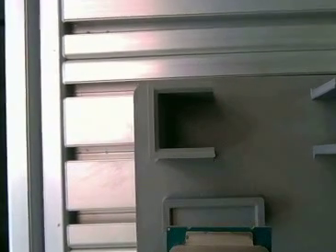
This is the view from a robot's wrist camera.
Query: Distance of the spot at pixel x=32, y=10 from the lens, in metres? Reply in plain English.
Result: The z-distance from the camera to the spot at pixel x=32, y=10 is 0.243 m.
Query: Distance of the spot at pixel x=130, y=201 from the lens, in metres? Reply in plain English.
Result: The z-distance from the camera to the spot at pixel x=130, y=201 is 0.228 m.
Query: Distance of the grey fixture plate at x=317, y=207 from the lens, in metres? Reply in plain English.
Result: The z-distance from the camera to the grey fixture plate at x=317, y=207 is 0.211 m.
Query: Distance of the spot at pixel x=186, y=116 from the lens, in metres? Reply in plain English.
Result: The z-distance from the camera to the spot at pixel x=186, y=116 is 0.222 m.
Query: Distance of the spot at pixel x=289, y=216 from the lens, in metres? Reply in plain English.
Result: The z-distance from the camera to the spot at pixel x=289, y=216 is 0.212 m.
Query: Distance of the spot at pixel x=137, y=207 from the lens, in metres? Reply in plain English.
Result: The z-distance from the camera to the spot at pixel x=137, y=207 is 0.220 m.
